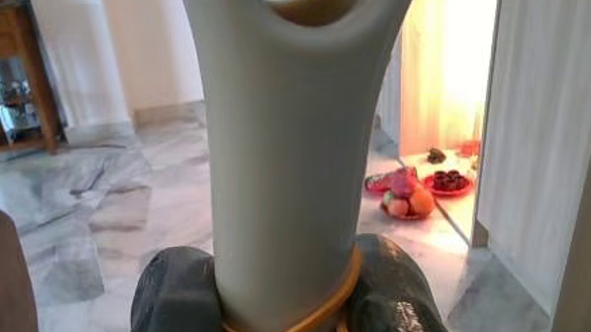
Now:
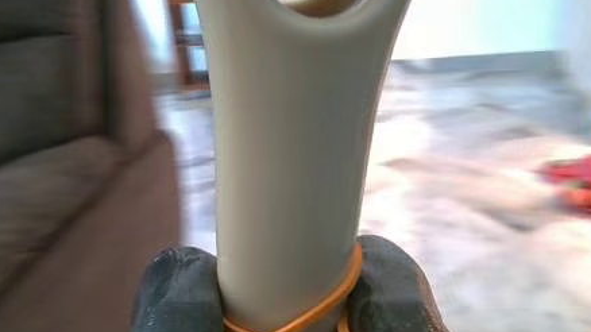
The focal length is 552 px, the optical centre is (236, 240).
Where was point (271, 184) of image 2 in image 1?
moved
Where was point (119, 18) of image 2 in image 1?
out of view
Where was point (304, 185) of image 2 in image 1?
moved
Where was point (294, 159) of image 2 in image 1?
moved
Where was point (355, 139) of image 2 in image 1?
on the gripper
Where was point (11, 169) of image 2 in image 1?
out of view
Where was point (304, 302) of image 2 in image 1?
moved
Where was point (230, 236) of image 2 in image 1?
moved
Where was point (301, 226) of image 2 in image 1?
moved
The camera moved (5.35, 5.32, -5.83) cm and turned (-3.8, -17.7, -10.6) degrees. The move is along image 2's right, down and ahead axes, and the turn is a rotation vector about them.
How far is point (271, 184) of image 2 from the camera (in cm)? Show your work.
Same point in image 1: it moved, so can't triangulate
Depth ≈ 6.7 cm
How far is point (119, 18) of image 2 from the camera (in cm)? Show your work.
Same point in image 1: out of view, so can't triangulate
Depth ≈ 101.7 cm
